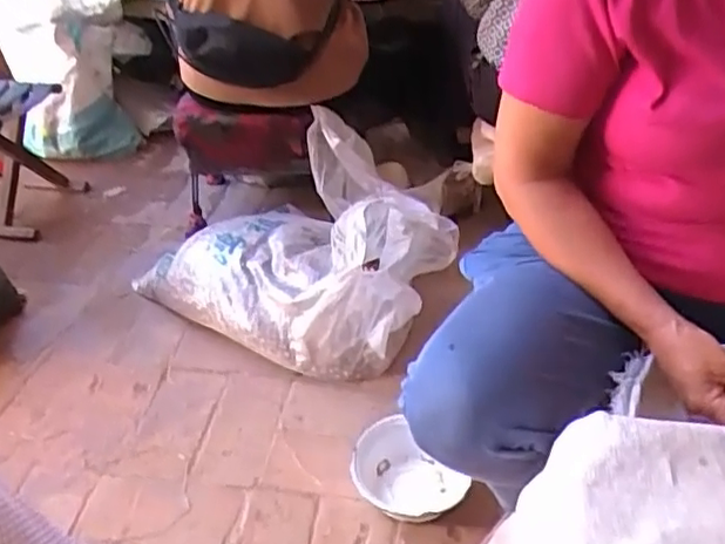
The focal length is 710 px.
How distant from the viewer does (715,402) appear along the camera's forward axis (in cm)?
66.9

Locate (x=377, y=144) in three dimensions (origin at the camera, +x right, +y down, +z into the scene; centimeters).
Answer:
(3.6, -31.3, 174.0)

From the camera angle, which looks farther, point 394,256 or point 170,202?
point 170,202

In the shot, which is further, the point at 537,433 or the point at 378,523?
the point at 378,523

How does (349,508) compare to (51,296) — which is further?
(51,296)

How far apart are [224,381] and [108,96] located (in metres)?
0.919

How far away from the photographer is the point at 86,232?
1568 millimetres

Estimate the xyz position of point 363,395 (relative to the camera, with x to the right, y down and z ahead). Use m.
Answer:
(0.001, 0.212, 1.209)

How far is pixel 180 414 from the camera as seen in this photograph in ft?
3.756

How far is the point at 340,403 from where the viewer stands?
119.3cm

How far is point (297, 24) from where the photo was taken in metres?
1.254

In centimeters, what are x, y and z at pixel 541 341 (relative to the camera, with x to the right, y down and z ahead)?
(16.6, 6.5, 65.7)

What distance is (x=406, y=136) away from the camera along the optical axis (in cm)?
158.2

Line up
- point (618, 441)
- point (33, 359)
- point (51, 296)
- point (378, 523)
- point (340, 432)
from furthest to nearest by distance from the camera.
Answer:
point (51, 296) > point (33, 359) > point (340, 432) > point (378, 523) > point (618, 441)

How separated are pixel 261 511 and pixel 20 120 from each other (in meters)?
1.060

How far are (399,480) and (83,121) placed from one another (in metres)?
1.175

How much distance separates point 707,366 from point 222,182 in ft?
4.042

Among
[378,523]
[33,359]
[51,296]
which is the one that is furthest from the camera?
[51,296]

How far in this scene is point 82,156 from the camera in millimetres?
1734

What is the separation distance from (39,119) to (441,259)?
1.062 m

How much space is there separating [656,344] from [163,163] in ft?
4.525

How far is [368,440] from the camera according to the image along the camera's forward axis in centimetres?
106.9

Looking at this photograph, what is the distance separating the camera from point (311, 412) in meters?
1.172
